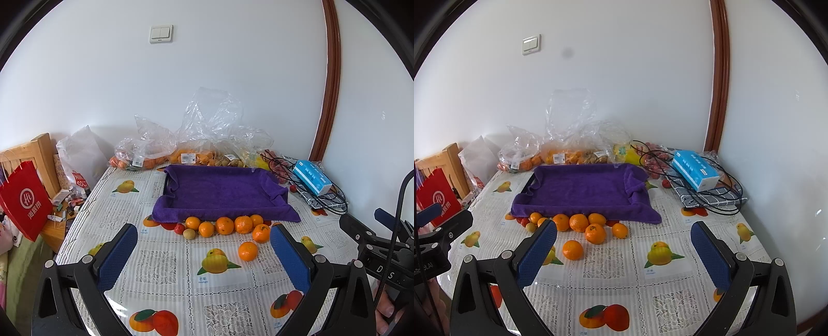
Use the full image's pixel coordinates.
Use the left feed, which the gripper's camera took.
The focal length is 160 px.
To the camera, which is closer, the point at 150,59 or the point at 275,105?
the point at 150,59

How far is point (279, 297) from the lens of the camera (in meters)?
0.215

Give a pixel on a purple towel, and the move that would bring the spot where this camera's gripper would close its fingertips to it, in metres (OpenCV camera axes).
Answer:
(222,192), offset (0.055, 0.003, 0.336)

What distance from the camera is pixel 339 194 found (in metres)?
0.500

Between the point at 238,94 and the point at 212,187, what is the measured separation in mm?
393

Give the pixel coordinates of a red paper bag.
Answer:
[25, 198]

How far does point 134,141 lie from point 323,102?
0.867 meters

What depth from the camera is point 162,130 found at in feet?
1.472

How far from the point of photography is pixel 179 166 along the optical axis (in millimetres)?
514

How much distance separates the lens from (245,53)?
0.465 meters

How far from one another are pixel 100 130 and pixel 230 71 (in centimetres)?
61.0

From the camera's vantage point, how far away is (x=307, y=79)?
1.672 ft

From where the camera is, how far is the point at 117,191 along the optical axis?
428 millimetres

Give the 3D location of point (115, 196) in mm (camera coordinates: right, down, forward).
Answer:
(-256, 49, 411)

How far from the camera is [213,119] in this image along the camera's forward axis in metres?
0.486

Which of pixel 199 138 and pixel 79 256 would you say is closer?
pixel 79 256

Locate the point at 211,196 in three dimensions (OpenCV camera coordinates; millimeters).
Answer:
(20, 46, 450)

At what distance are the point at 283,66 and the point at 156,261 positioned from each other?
2.627 feet

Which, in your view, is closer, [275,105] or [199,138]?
[199,138]
